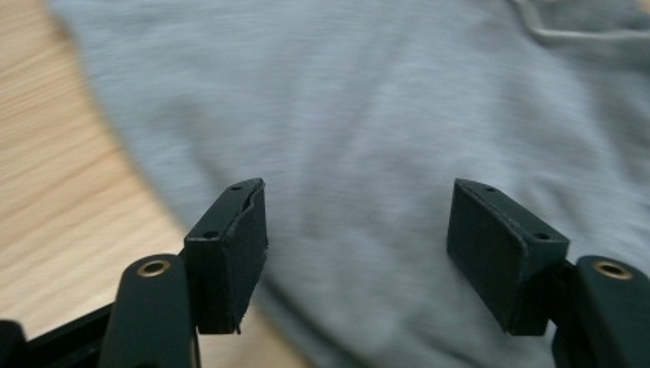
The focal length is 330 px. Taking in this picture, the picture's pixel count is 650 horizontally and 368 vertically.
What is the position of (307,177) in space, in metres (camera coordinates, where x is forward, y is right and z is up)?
(0.134, -0.007, 0.003)

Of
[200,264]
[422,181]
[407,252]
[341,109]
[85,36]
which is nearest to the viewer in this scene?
[200,264]

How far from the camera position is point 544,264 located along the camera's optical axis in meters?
0.068

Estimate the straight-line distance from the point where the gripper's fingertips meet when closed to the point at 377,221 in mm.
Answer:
18

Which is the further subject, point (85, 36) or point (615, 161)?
point (85, 36)

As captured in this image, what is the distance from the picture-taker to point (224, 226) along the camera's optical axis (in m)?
0.072

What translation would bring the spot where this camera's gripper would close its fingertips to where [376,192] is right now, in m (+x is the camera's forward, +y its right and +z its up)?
(0.019, 0.011, 0.004)

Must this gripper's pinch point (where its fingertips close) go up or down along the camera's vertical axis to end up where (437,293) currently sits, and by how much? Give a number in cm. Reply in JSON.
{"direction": "down", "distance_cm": 2.4}

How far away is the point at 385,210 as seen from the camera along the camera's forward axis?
12.9cm

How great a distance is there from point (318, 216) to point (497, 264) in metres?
0.067

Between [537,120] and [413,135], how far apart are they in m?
0.061

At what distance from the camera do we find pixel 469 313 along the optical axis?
0.092 m

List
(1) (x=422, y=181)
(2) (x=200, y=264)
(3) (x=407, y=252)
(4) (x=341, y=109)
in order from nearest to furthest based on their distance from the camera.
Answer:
(2) (x=200, y=264) → (3) (x=407, y=252) → (1) (x=422, y=181) → (4) (x=341, y=109)

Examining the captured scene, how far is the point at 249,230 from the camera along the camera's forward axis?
81 millimetres

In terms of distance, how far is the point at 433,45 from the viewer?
18.1cm

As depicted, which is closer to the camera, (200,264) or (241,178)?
(200,264)

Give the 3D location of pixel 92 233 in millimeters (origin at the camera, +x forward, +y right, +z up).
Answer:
(122, -86, -18)

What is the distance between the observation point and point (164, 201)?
131mm

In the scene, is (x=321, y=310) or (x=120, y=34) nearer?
(x=321, y=310)

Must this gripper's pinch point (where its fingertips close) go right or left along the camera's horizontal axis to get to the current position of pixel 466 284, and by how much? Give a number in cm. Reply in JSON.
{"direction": "right", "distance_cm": 3.2}

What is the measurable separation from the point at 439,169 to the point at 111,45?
176 mm

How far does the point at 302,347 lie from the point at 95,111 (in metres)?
0.140

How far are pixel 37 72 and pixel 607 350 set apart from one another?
0.764ft

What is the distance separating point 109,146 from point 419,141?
0.135 meters

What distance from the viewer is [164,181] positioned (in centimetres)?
13.4

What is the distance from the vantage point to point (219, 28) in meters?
0.182

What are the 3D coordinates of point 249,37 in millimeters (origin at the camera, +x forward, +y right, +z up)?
(180, -41, 80)
